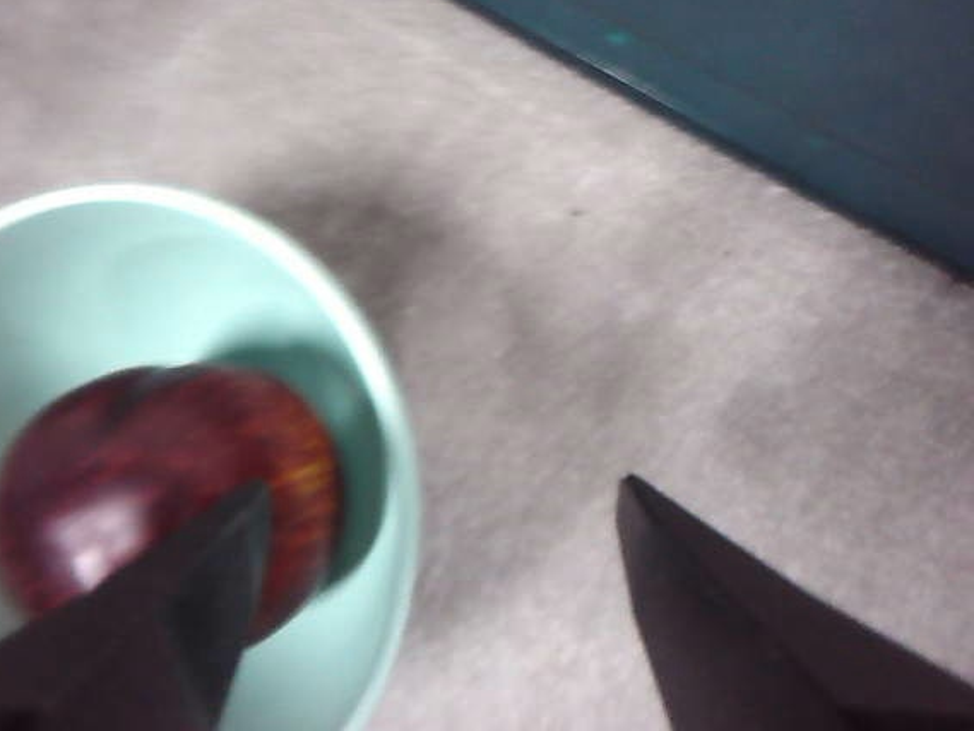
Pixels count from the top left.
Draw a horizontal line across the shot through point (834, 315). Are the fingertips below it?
Yep.
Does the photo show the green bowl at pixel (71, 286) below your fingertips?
Nope.
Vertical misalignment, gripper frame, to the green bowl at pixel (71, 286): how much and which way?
0.018 m up relative to the gripper axis.
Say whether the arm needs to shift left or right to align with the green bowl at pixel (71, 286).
That's left.
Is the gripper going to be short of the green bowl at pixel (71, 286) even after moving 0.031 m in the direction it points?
yep
